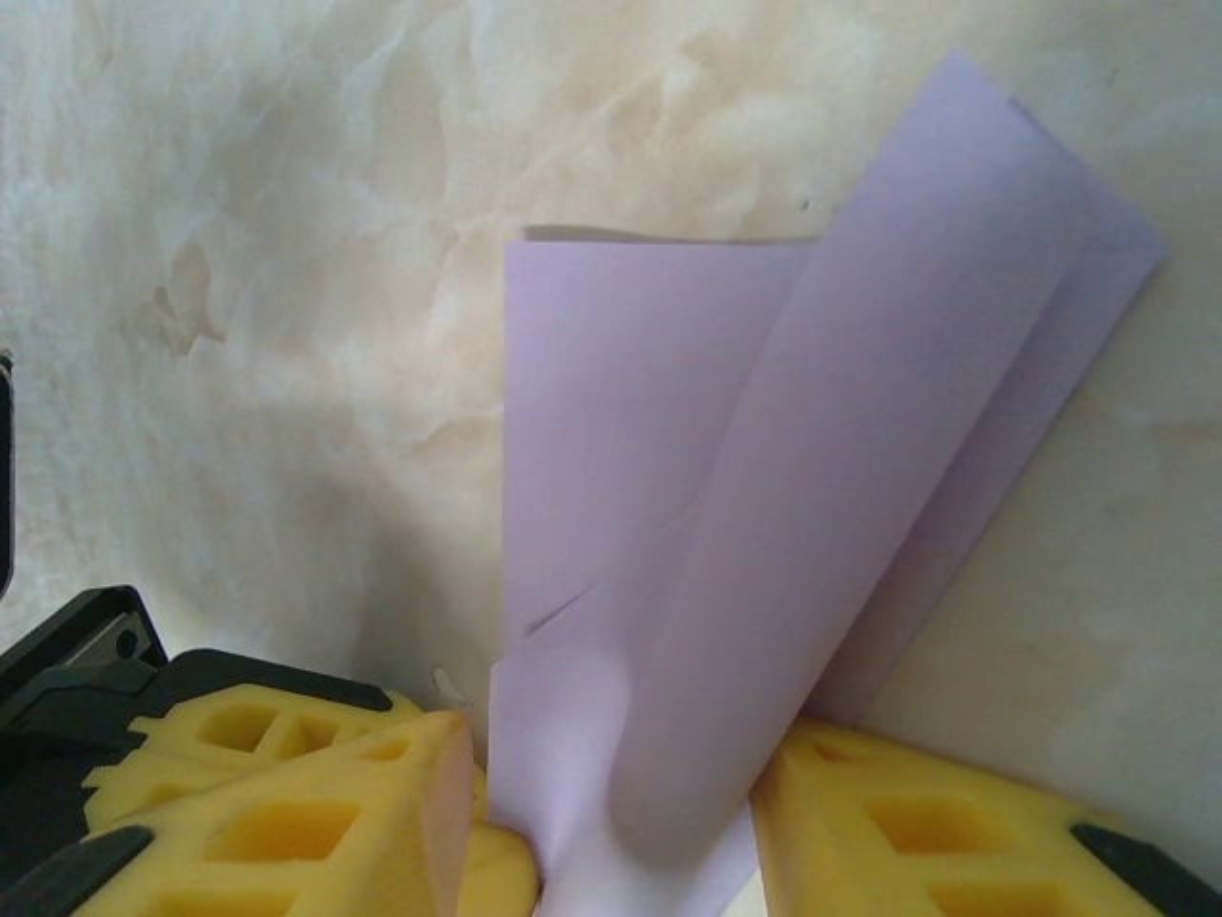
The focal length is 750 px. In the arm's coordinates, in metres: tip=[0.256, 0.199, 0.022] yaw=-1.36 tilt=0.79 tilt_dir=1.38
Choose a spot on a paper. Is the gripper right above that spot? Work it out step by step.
Paper: pixel (749, 425)
Going straight down, the gripper lands at: (626, 745)
Gap right in the picture ≈ 0.014 m
Gap up in the picture ≈ 0.041 m
Picture right, in the arm's axes = (cos(yaw), sin(yaw)) = (cos(-1.36), sin(-1.36)) = (0.209, -0.978)
Picture up, in the arm's axes = (-sin(yaw), cos(yaw)) = (0.978, 0.209)
Move = gap right × picture right + gap up × picture up = 0.014 × (0.209, -0.978) + 0.041 × (0.978, 0.209) = (0.043, -0.005) m
Target = tip + move = (0.256, 0.199) + (0.043, -0.005) = (0.299, 0.194) m
Distance to move = √(0.043² + (-0.005)²) = 0.043 m
Lined up (within 0.02 m)? 0.043 ≥ 0.02, so no
